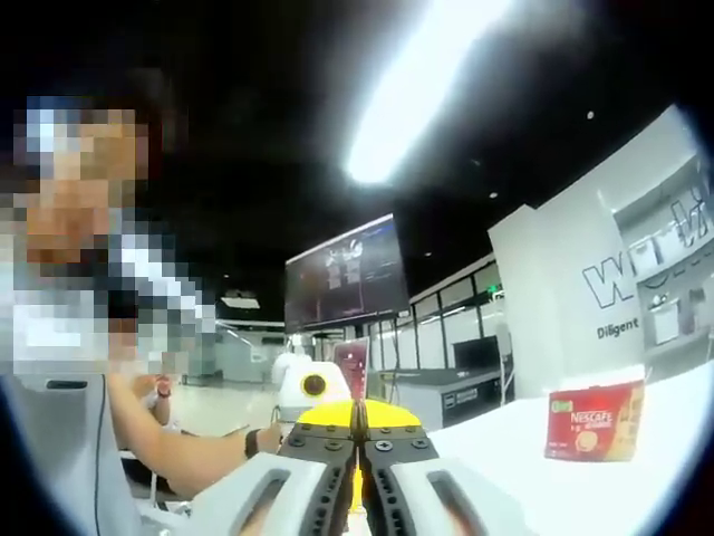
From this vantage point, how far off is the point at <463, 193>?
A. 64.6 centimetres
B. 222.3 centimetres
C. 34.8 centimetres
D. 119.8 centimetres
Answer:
B. 222.3 centimetres
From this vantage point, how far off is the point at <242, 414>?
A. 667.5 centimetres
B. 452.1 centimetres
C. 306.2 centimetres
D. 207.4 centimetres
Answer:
C. 306.2 centimetres
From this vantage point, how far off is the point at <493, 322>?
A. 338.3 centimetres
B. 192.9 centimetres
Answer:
A. 338.3 centimetres
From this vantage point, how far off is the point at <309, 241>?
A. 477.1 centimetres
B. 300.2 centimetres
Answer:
B. 300.2 centimetres
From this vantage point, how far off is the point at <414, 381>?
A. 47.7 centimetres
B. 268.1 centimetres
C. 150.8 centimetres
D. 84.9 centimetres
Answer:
B. 268.1 centimetres
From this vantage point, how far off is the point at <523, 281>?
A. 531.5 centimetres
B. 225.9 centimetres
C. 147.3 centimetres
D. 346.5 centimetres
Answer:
B. 225.9 centimetres
